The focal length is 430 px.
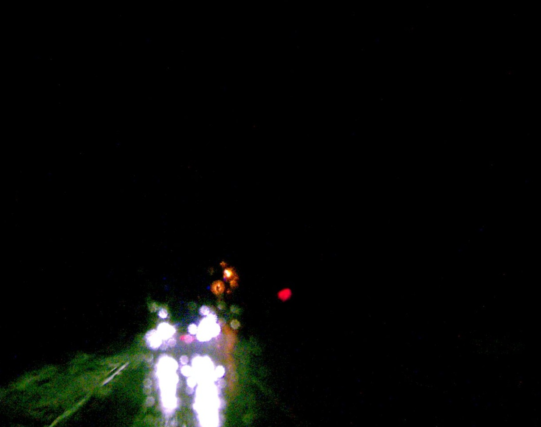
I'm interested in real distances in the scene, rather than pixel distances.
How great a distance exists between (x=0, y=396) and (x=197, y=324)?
1127 cm

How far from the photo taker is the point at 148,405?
683 centimetres

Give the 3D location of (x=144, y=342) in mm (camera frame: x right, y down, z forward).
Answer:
(-5745, 5814, 18960)

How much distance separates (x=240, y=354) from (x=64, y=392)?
8701 millimetres

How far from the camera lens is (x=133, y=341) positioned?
19.8 metres

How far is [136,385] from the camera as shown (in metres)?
8.72

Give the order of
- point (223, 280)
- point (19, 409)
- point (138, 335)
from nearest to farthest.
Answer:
point (19, 409)
point (138, 335)
point (223, 280)

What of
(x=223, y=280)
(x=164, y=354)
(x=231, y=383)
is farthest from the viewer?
(x=223, y=280)

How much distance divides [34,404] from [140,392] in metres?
2.22

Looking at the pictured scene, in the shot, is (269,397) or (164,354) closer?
(269,397)

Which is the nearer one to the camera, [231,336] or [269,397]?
[269,397]

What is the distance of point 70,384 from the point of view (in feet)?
26.9

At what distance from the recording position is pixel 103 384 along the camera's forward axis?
8.40 meters

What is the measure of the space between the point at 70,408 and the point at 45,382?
2592mm

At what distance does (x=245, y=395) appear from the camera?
25.7 feet

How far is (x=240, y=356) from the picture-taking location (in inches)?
572

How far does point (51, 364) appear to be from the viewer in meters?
10.4

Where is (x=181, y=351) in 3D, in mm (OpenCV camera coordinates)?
(-3334, 5227, 16013)

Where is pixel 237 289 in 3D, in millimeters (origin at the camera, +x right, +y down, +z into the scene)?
(-4966, 11617, 68314)

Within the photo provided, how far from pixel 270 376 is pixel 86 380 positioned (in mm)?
4452

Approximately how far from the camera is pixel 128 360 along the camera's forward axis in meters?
12.6

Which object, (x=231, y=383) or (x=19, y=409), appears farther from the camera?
(x=231, y=383)

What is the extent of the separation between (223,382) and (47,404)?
4.07 m
